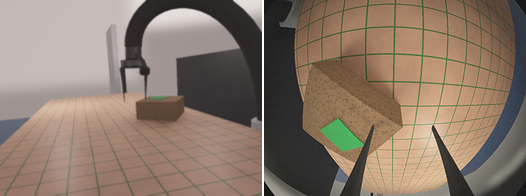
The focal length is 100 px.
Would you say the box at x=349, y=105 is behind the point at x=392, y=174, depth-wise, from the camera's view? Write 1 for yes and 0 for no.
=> 0
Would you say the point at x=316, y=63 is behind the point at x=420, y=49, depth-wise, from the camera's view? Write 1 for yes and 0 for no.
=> 0
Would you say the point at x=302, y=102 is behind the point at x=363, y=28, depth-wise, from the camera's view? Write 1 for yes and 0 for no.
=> 1
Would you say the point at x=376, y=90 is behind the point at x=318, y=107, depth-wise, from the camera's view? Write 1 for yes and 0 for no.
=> 1
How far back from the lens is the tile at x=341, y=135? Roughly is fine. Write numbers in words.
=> thirteen centimetres
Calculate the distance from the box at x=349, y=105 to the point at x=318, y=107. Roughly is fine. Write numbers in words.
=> six centimetres
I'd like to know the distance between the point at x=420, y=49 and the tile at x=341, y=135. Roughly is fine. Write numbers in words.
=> nineteen centimetres
